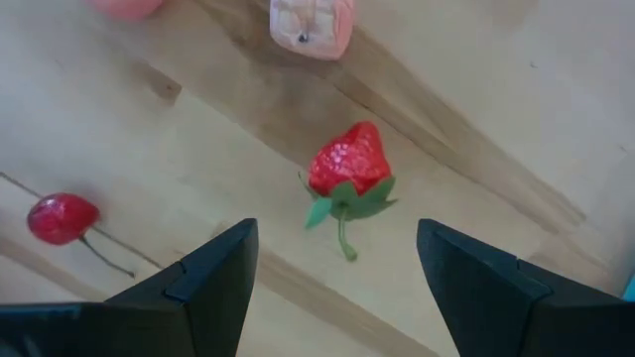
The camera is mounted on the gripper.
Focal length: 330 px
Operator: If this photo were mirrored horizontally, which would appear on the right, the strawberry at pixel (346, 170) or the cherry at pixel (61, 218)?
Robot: The cherry
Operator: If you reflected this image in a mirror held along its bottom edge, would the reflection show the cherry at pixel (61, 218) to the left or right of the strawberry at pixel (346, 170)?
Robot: Left
